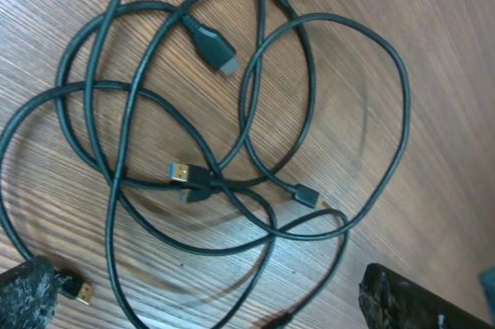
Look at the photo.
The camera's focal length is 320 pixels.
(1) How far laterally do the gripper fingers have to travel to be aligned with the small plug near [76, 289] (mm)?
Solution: 95 millimetres to the left
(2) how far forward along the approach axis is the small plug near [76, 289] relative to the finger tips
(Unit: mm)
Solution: Approx. 91 millimetres
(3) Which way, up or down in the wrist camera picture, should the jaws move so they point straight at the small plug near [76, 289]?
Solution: Down
